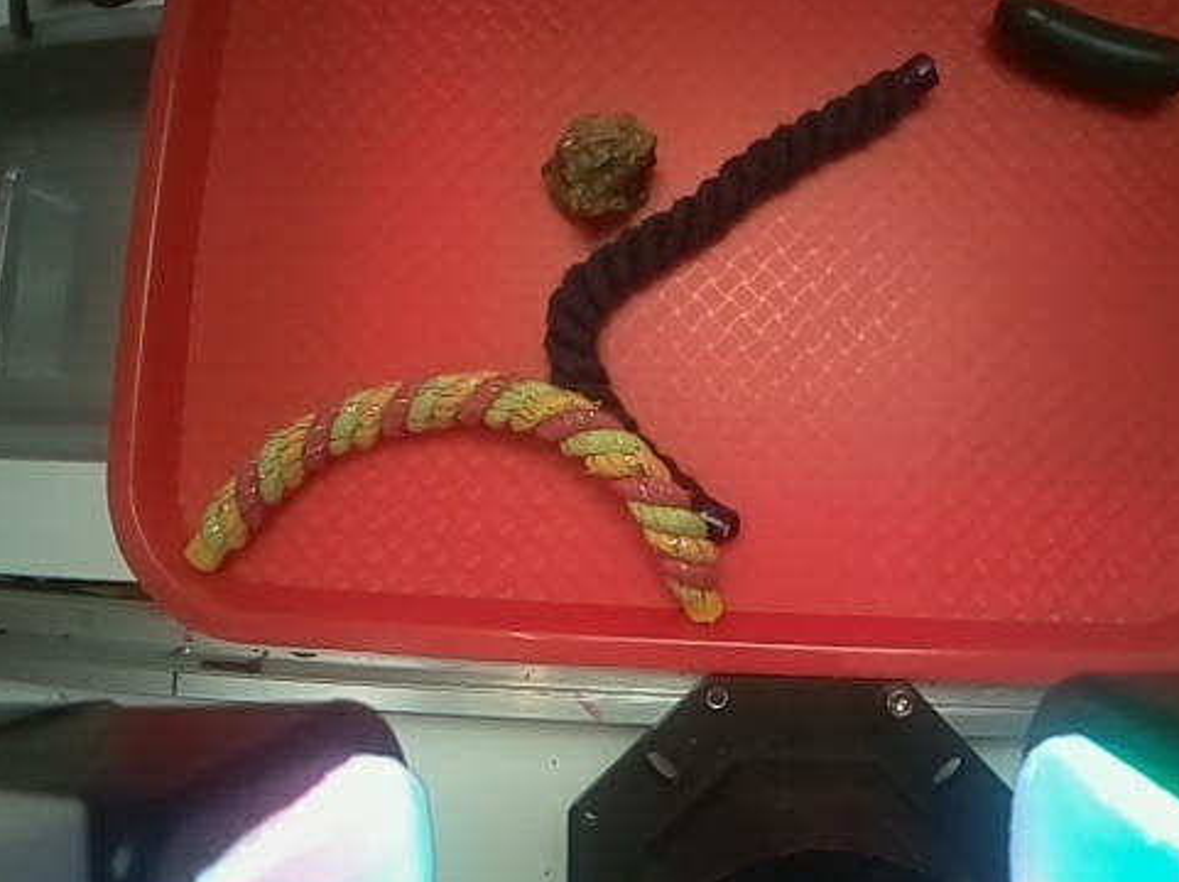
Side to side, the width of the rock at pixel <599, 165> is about 1.5 inches.
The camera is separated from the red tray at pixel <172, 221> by 11.4 inches.
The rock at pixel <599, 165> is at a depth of 10.3 inches.
